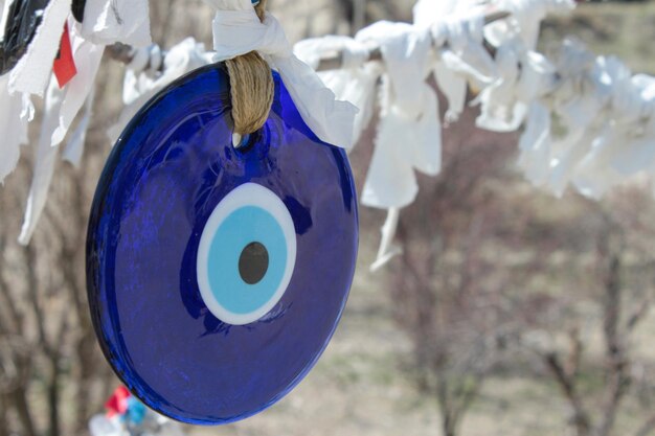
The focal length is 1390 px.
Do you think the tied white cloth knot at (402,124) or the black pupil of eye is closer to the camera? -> The black pupil of eye.
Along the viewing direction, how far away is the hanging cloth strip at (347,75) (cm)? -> Approx. 100.2 cm.
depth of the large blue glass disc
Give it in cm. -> Approx. 70.2 cm.
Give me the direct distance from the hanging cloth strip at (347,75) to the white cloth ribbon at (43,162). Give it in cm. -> Approx. 26.0 cm.
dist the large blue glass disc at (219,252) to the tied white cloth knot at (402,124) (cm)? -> Approx. 37.2 cm.
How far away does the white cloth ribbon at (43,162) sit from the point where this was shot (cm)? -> Approx. 83.4 cm.
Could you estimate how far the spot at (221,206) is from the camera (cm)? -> Approx. 69.9 cm.
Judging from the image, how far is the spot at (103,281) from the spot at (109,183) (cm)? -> Approx. 4.8 cm.
